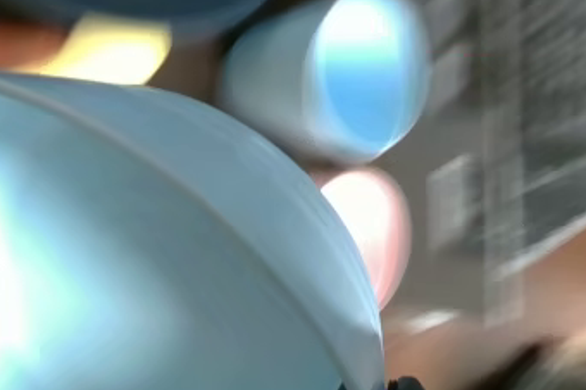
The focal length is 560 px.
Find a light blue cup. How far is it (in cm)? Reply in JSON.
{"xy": [357, 100], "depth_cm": 29.5}
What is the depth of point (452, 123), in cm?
36.1
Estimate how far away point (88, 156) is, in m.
0.114
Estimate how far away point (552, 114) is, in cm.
57.5
